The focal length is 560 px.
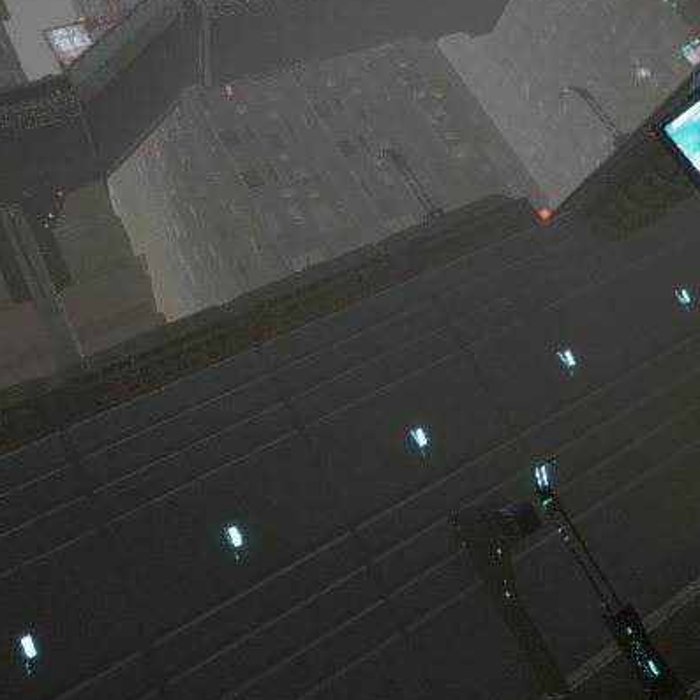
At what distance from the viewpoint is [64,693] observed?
13273 mm

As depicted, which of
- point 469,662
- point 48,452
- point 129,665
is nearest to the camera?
point 129,665

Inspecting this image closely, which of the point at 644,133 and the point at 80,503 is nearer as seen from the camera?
the point at 80,503

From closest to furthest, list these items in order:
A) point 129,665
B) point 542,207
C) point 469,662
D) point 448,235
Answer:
point 129,665, point 469,662, point 448,235, point 542,207

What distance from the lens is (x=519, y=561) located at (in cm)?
1677

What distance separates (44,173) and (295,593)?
18.2 meters

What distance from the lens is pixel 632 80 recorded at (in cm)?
6015

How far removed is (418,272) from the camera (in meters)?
19.7

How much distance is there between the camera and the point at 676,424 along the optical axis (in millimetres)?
19467

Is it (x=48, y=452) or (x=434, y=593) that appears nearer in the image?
(x=48, y=452)

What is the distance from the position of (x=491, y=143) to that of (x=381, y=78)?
326 inches

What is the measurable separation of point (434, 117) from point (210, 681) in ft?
105

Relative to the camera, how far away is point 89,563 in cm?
1418

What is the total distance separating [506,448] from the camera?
17833 mm

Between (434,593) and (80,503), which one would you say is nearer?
(80,503)

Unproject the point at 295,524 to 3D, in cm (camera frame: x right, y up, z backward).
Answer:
(-158, -483, -1587)

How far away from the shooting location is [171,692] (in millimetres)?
13742

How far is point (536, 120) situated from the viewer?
2861 inches

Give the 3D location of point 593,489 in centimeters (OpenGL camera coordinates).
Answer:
(731, -419, -1802)

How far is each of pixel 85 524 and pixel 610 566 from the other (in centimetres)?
1497

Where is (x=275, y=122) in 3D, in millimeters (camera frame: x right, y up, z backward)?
(-4642, 14065, -33929)

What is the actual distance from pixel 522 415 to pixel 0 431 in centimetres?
1561

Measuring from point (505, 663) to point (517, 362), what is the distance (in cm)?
876
